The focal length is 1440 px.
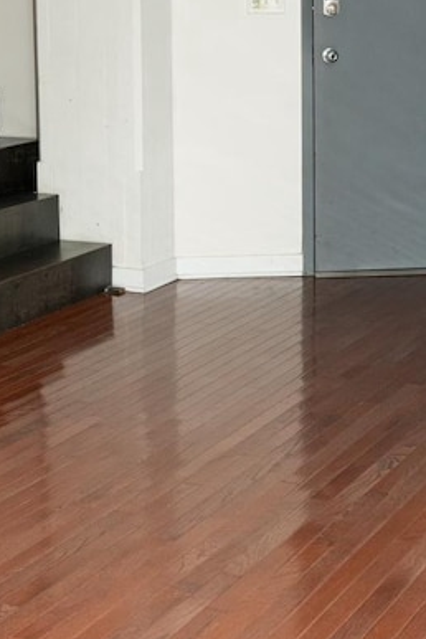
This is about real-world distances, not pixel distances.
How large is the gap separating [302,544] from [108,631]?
0.67m

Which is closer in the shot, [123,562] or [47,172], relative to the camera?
[123,562]

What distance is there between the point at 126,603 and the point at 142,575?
0.53 ft

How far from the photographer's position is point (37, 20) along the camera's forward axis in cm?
656

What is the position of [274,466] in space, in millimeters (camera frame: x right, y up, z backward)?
(182, -431, -4357)

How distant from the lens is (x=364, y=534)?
12.7 ft

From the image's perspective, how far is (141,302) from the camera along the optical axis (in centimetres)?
639

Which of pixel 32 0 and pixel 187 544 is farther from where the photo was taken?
pixel 32 0

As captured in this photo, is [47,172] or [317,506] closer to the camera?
[317,506]

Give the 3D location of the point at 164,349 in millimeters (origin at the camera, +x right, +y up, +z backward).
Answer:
(-191, -114, -5654)

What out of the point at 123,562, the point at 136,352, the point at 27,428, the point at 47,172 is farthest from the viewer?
the point at 47,172

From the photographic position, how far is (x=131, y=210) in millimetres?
6508

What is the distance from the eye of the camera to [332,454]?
4.45 m

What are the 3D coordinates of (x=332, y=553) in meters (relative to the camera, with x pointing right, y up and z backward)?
(0.30, -0.59, -3.73)

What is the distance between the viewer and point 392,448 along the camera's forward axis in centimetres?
451

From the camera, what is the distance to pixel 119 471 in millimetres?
4328

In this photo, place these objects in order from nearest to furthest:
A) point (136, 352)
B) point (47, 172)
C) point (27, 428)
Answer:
point (27, 428)
point (136, 352)
point (47, 172)

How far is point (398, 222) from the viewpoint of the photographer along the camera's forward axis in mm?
6868

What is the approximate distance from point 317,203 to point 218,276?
0.58m

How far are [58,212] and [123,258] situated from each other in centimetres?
38

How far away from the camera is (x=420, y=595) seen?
137 inches

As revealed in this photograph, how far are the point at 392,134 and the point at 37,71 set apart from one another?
171cm

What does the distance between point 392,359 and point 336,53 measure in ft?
5.93
